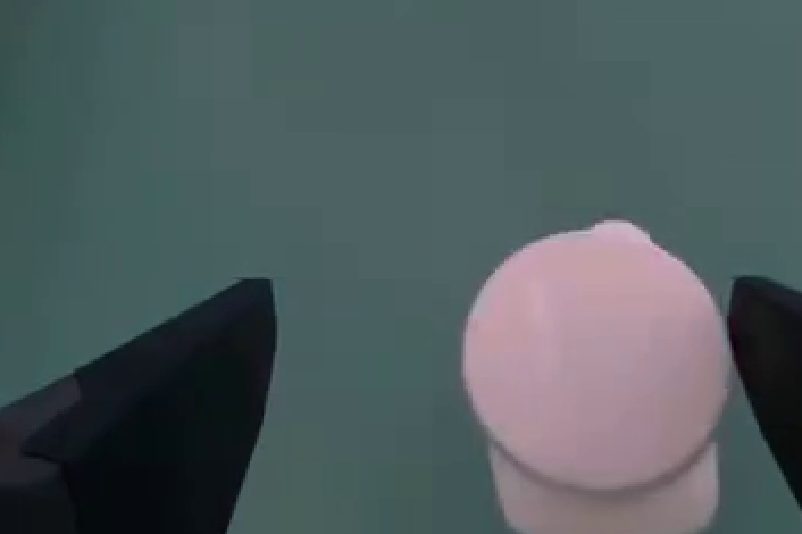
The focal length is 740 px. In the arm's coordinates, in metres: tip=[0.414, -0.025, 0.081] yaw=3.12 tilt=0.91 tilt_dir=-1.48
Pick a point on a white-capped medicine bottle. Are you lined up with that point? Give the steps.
White-capped medicine bottle: at (596, 366)
Spot straight below the gripper: (507, 320)
Error right in the picture ≈ 0.012 m
Error up in the picture ≈ -0.008 m
Picture right, in the arm's axes = (cos(yaw), sin(yaw)) = (cos(3.12), sin(3.12)) = (-1.000, 0.022)
Picture up, in the arm's axes = (-sin(yaw), cos(yaw)) = (-0.022, -1.000)
Move = error right × picture right + error up × picture up = 0.012 × (-1.000, 0.022) + (-0.008) × (-0.022, -1.000) = (-0.012, 0.008) m
Goal = tip + move = (0.414, -0.025) + (-0.012, 0.008) = (0.402, -0.017) m
Distance to move = √((-0.012)² + 0.008²) = 0.014 m
Lined up (within 0.02 m)? 0.014 < 0.02, so yes
